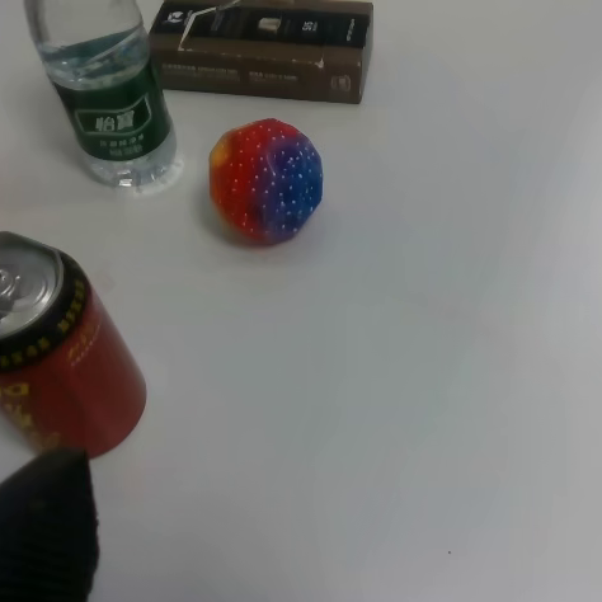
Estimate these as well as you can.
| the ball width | 0.064 m |
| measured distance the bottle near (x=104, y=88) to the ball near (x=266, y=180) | 0.107 m |
